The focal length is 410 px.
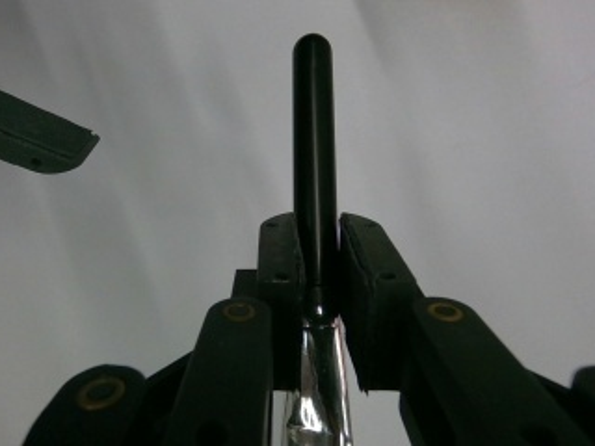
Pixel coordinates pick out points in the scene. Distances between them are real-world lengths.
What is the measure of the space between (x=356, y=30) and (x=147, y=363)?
0.203 m

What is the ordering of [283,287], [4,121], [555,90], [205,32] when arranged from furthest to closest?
1. [555,90]
2. [205,32]
3. [4,121]
4. [283,287]

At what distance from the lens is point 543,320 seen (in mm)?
218

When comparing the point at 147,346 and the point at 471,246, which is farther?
the point at 471,246

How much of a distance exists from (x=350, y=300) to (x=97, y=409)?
0.051m

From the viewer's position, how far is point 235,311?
70mm

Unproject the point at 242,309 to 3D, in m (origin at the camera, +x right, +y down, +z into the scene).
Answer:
(-0.010, 0.015, 0.071)

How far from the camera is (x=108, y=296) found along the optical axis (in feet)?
0.635

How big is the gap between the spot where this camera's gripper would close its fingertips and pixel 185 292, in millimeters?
108

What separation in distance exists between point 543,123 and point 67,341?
273mm

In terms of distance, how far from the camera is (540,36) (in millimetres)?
231

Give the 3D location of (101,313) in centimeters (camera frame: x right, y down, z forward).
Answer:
(-9.5, 4.4, 19.2)

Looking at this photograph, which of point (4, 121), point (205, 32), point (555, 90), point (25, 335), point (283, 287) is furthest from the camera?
point (555, 90)

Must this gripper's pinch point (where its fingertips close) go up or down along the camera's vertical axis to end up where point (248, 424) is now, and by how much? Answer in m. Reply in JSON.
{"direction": "down", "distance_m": 0.017}

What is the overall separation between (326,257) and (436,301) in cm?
2.7

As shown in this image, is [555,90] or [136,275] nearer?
[136,275]

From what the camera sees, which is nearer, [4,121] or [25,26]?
[4,121]

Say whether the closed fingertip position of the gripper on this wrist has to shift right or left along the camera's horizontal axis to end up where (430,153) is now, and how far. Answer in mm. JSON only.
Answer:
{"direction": "right", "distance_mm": 66}

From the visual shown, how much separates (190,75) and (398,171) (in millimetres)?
119

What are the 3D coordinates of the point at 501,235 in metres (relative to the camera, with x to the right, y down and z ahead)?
(0.108, 0.006, 0.219)

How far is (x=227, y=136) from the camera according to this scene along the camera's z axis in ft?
0.676

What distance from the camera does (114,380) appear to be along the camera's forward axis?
0.185ft

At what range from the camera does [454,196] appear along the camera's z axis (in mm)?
218

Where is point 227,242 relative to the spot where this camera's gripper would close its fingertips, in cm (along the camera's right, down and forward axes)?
(-4.0, 0.3, 8.9)

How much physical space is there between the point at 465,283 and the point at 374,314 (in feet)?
0.524

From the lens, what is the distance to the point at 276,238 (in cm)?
8.8

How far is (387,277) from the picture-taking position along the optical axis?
0.077 metres
